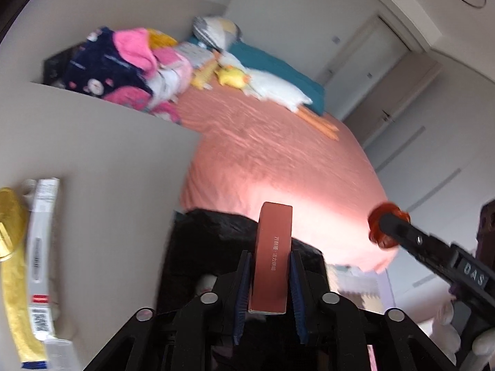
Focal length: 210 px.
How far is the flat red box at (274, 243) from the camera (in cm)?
12.2
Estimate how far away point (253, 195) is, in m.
0.874
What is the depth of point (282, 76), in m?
1.503
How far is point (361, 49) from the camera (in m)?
2.796
